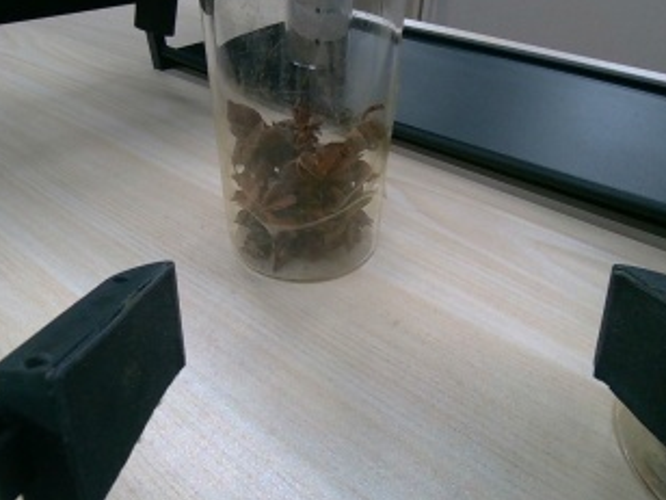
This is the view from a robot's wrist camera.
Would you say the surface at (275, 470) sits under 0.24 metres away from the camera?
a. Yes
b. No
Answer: a
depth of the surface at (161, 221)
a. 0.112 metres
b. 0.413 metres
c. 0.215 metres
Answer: c
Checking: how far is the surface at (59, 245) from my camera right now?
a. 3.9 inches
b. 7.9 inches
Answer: b
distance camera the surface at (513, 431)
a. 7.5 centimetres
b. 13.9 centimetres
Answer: b
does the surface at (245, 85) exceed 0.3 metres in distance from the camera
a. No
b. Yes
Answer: a
